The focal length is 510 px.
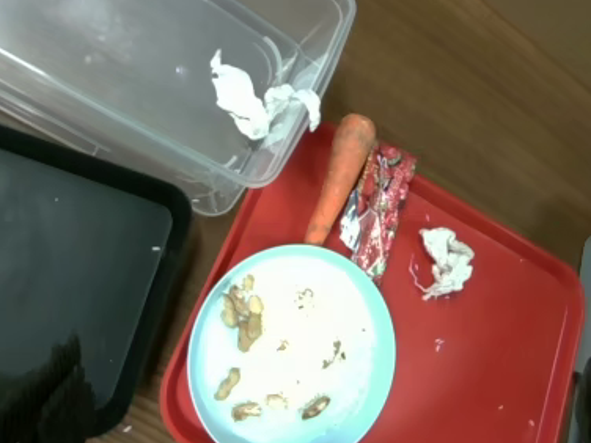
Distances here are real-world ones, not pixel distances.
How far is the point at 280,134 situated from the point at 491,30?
35.3 centimetres

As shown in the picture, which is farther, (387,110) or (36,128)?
(387,110)

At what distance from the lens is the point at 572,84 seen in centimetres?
62.0

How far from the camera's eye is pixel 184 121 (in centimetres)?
44.3

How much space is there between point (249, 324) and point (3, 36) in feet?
0.971

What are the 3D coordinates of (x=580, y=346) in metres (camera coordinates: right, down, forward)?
(0.319, 0.140, 0.549)

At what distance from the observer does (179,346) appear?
0.405 metres

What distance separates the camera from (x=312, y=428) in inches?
17.32

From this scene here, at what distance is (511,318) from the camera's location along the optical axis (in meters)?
0.536

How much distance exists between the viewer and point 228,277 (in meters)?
0.426

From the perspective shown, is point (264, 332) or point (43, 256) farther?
point (264, 332)

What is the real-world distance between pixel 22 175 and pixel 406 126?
350 millimetres

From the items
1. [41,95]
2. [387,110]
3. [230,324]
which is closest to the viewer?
[41,95]

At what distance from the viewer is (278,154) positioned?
363 millimetres

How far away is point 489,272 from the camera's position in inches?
20.95

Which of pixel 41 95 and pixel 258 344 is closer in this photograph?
pixel 41 95

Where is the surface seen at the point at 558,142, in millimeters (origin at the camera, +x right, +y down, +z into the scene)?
(323, -97, 598)

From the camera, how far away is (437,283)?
0.492m

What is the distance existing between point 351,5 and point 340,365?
304 millimetres

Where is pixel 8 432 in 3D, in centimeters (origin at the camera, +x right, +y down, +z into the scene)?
(-4.1, 3.1, 7.8)

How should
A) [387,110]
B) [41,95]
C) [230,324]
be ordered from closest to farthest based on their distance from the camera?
[41,95] < [230,324] < [387,110]

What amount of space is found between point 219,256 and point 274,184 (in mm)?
84

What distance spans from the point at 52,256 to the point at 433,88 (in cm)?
40.0
